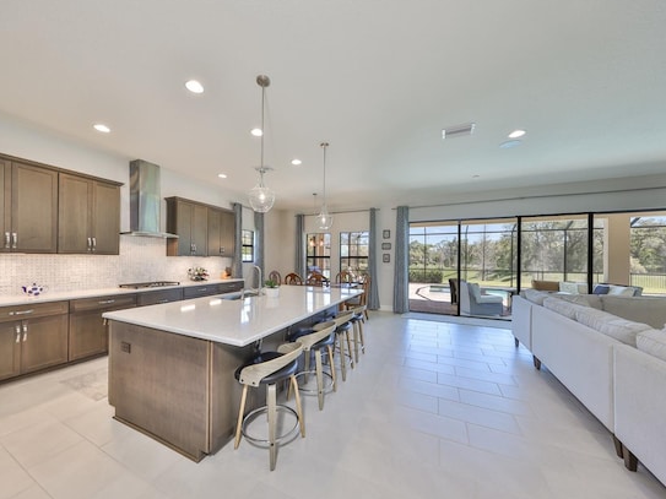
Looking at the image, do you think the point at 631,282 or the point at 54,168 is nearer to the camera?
the point at 54,168

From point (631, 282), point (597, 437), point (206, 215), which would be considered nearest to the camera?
point (597, 437)

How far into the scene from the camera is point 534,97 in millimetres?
2598

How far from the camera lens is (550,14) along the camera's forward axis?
173 centimetres

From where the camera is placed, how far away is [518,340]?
415 centimetres

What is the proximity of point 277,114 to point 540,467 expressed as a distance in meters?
3.50

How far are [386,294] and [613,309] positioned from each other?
389 centimetres

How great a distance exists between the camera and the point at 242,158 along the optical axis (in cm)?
397

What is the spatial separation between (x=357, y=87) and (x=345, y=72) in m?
0.22

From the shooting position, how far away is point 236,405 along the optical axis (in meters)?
1.87

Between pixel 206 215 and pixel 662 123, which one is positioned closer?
pixel 662 123

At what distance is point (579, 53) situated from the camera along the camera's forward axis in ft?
6.80

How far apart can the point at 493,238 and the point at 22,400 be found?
835 cm

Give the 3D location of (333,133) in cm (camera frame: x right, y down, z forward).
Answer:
(-3, -139, 319)

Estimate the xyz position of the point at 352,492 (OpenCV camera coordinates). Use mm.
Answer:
(97, 1374, 1504)

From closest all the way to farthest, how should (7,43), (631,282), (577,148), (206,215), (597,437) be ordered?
(7,43), (597,437), (577,148), (206,215), (631,282)

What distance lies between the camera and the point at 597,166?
14.9ft

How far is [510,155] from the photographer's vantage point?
3998mm

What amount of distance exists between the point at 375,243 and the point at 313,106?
463 cm

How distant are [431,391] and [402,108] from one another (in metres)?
2.84

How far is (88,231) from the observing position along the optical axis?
3.24 metres

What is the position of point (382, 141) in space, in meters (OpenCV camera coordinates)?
(0.59, -1.38, 3.49)

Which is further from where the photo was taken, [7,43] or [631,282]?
[631,282]
